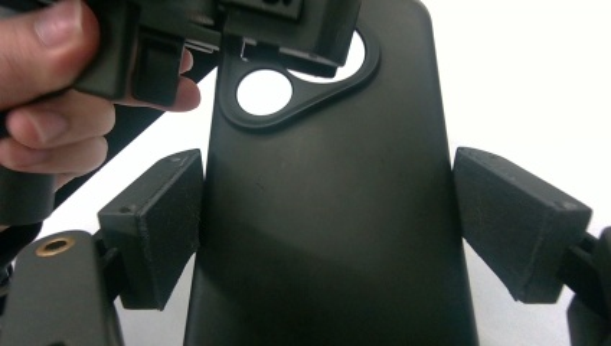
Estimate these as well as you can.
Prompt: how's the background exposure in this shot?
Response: The background is very bright and mostly washed out to white.

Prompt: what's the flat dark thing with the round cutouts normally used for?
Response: It looks like a phone case, which protects a phone from scratches and drops.

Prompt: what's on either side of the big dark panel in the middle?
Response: black gripper jaw pads

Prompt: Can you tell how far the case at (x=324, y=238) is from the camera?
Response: 0.094 metres

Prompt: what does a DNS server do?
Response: It translates domain names into IP addresses.

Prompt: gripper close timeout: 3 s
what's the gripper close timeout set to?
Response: The gripper close timeout is set to 3 s.

